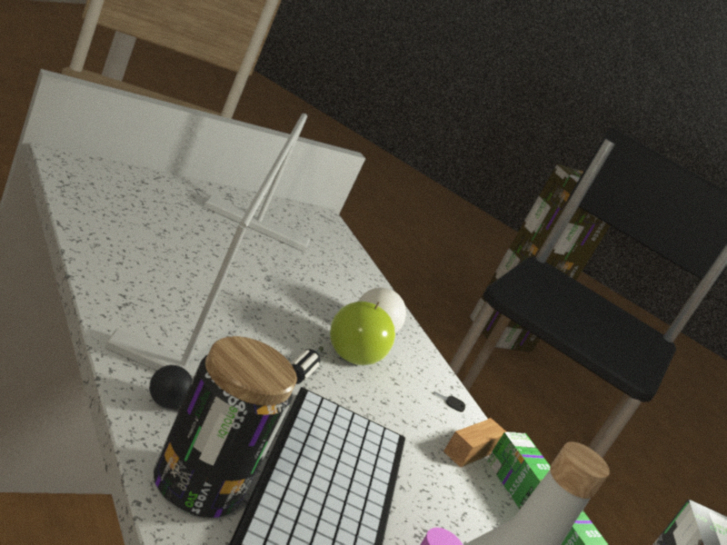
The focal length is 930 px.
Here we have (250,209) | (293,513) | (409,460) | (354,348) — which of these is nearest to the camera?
(293,513)

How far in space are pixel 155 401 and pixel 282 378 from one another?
7.37 inches

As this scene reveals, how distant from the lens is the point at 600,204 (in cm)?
235.5

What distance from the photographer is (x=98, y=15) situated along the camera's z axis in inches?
84.10

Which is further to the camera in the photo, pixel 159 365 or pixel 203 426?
pixel 159 365

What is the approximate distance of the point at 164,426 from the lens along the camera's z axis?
89.1cm

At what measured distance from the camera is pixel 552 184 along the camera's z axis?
287.2 cm

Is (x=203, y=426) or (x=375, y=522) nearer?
(x=203, y=426)

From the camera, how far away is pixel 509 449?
1057 mm

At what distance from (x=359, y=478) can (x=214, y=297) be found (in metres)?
0.23

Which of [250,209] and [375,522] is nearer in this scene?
[375,522]

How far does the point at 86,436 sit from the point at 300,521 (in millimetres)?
904

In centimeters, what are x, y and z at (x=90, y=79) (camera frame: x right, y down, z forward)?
(-64.1, -45.3, 217.6)

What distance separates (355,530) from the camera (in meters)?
0.85

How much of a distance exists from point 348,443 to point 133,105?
624 millimetres

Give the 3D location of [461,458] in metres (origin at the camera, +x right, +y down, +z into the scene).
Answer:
(0.110, 0.210, 1.049)

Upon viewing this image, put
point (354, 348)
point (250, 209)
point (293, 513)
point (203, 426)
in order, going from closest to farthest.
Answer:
point (203, 426) → point (293, 513) → point (250, 209) → point (354, 348)

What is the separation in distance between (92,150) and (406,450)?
0.65m

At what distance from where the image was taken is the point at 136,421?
0.88m

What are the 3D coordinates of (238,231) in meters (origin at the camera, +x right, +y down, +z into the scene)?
(-0.121, -0.040, 0.900)

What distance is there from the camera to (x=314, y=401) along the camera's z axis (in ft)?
3.31

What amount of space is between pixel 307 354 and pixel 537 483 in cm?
29.4

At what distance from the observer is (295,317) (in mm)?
1184
